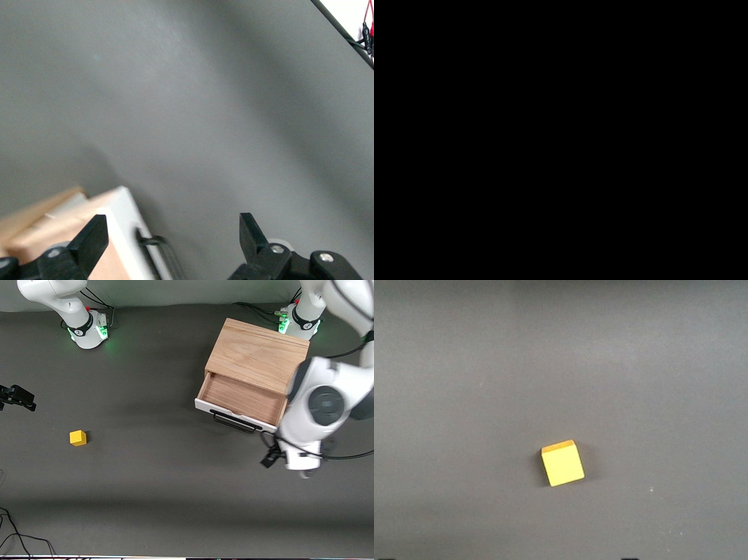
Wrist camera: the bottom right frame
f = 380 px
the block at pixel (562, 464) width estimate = 2 inches.
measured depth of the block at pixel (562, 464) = 21 inches.
